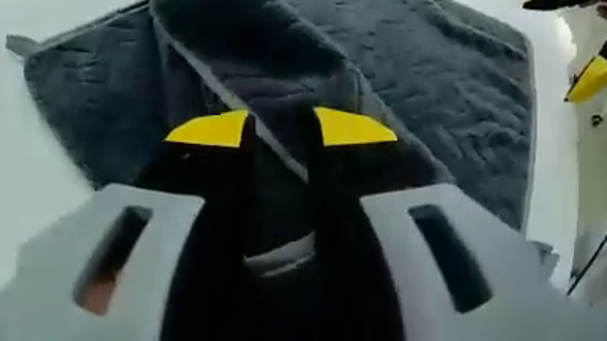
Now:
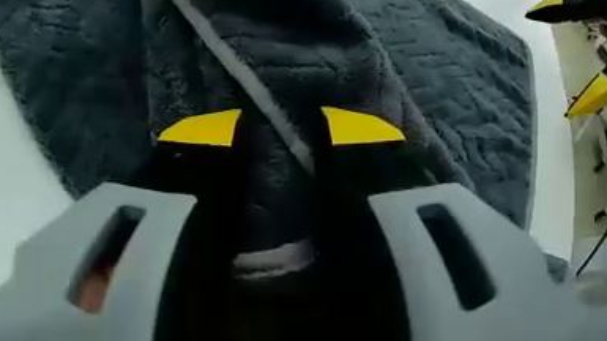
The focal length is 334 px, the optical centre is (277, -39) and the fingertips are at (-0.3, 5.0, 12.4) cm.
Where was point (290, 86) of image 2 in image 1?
[277, 114]
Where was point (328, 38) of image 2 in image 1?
[307, 69]
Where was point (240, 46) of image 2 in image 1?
[232, 85]
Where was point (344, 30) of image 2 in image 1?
[321, 60]
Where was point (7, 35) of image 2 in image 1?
[47, 94]
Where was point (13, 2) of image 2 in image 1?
[48, 64]
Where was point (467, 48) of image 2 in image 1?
[462, 51]
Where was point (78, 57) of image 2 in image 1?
[110, 105]
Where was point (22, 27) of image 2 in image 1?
[60, 85]
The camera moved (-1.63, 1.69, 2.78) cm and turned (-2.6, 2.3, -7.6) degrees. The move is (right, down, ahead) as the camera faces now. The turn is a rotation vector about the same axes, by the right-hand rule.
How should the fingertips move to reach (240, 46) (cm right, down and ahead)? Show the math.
Match in image 1: (232, 85)
Lens distortion: too large to triangulate
Estimated depth: about 13.0 cm
Right of the camera = (x - centre x) * depth / focal length = (240 - 277) * 13.0 / 334 = -1.4 cm
Down from the camera = (y - centre y) * depth / focal length = (46 - (-39)) * 13.0 / 334 = 3.3 cm
From the fingertips = (right, down, depth) - fingertips = (-1.4, 3.3, 13.0) - (-0.3, 5.0, 12.4) = (-1.1, -1.7, 0.6) cm
Would the fingertips close on that exact spot? maybe
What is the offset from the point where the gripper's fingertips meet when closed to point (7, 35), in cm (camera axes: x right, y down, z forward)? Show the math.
Match in image 1: (47, 94)
Lens distortion: too large to triangulate
Estimated depth: about 13.1 cm
Right of the camera: about -14.4 cm
Down from the camera: about 3.9 cm
From the fingertips = (right, down, depth) - fingertips = (-14.4, 3.9, 13.1) - (-0.3, 5.0, 12.4) = (-14.1, -1.1, 0.7) cm
Would the fingertips close on that exact spot? no
